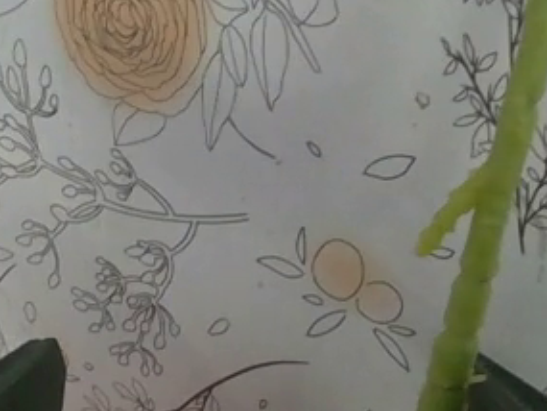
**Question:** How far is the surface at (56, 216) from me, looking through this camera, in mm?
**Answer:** That's 190 mm.

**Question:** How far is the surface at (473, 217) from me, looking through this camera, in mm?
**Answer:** That's 134 mm.

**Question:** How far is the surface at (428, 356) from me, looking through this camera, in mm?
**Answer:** That's 148 mm.

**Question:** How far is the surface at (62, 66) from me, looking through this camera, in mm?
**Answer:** That's 173 mm.

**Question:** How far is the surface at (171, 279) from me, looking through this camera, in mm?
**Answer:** That's 176 mm.

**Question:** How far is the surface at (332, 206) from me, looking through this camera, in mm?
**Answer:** That's 149 mm.

